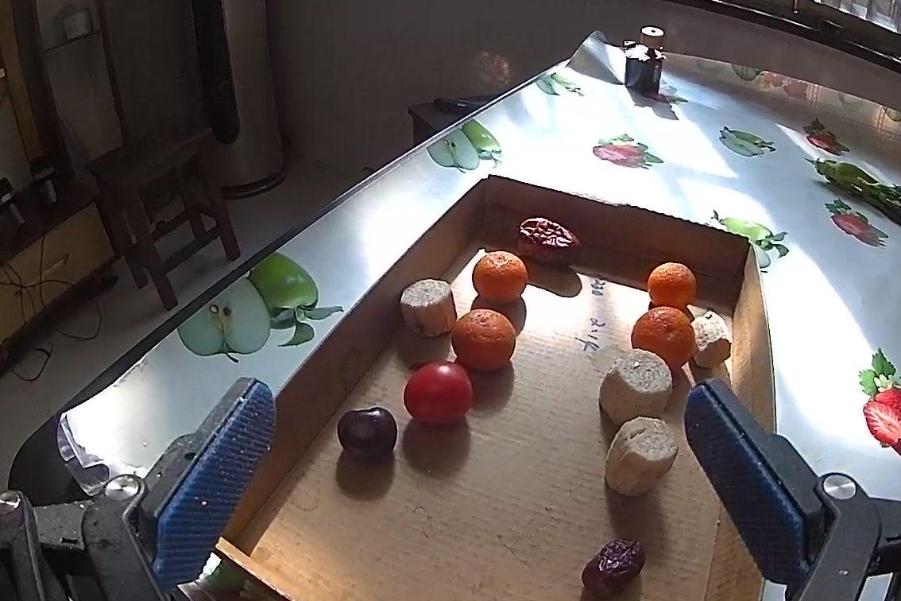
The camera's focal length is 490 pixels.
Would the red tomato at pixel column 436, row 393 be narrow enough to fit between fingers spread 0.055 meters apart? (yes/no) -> Yes
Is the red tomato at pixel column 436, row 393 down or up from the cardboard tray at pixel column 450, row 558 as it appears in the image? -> up
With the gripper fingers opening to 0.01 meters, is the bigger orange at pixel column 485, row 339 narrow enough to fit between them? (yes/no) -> No
